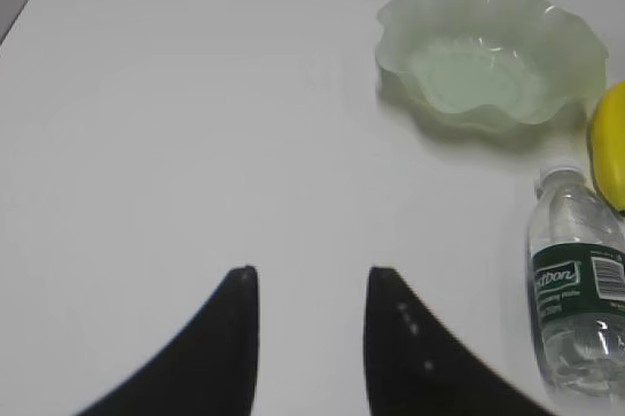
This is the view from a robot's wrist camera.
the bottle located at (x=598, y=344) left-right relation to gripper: Right.
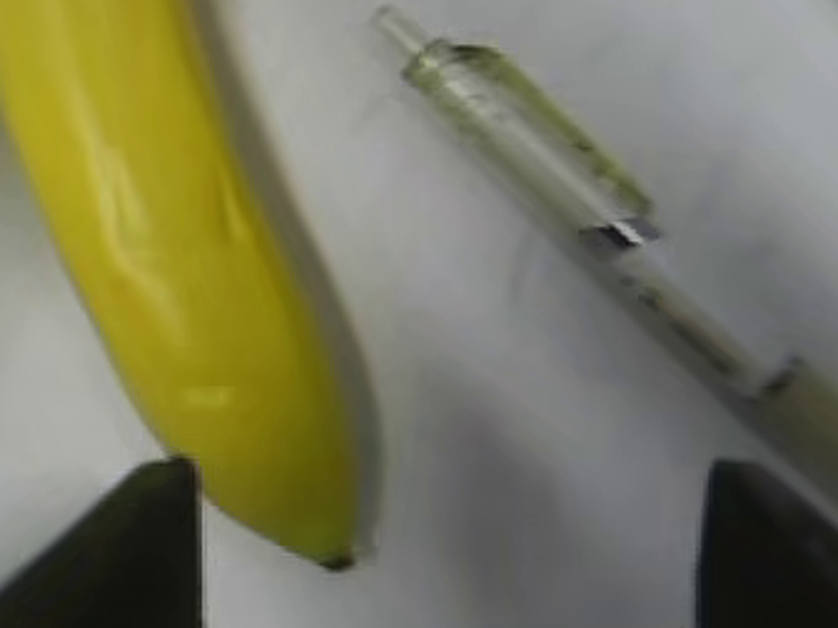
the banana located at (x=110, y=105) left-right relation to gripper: Left.
